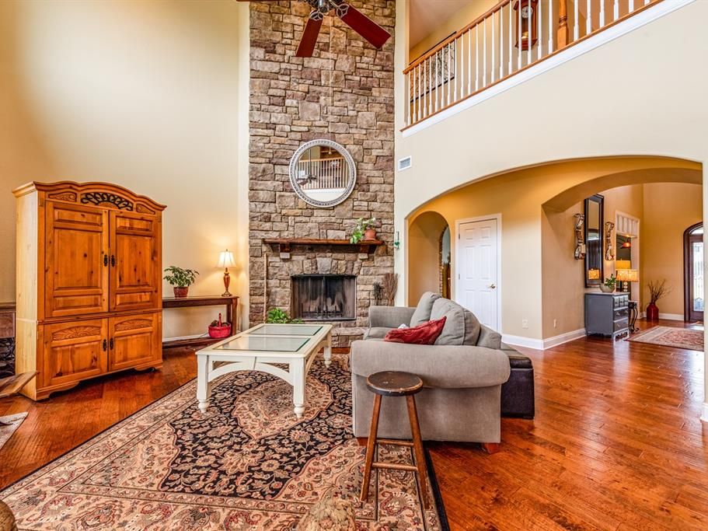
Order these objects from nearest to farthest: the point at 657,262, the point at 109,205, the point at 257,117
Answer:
the point at 109,205
the point at 257,117
the point at 657,262

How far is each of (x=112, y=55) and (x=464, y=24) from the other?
5495 millimetres

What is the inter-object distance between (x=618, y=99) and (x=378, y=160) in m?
3.11

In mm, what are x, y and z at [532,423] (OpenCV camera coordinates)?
(1326, 1173, 2582)

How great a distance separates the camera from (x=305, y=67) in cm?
532

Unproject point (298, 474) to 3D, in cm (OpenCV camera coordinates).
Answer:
(-32, 117, 193)

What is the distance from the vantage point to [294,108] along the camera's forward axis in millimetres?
5306

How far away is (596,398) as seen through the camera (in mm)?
3072

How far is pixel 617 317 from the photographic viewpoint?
577cm

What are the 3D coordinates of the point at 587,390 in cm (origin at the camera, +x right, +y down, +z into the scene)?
(219, 117, 326)

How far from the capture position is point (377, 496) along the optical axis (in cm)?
173

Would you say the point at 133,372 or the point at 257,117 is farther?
the point at 257,117

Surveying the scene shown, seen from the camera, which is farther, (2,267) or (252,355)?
(2,267)

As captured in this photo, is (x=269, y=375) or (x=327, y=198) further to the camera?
(x=327, y=198)

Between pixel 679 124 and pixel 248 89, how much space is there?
16.7 feet

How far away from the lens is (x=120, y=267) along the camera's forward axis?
3524 millimetres

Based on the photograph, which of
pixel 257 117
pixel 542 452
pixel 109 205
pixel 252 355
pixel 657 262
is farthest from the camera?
pixel 657 262

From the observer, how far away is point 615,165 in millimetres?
4195

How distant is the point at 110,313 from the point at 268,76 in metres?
4.01

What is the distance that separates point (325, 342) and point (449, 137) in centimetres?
302

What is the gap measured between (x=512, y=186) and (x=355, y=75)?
299 centimetres

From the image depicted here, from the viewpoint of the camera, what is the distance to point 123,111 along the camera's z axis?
15.3ft

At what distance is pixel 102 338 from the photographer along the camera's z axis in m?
3.37
